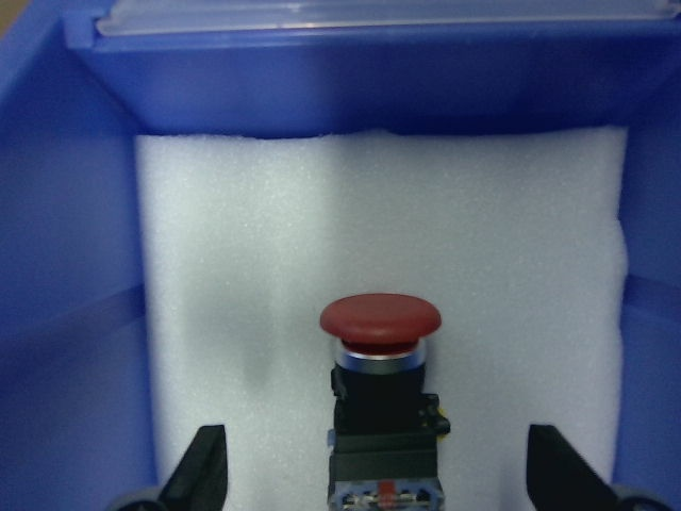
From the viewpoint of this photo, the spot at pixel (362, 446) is 15.3 cm away.
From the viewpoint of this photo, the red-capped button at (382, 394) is 15.2 cm away.
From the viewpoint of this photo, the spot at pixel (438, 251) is 17.6 cm away.
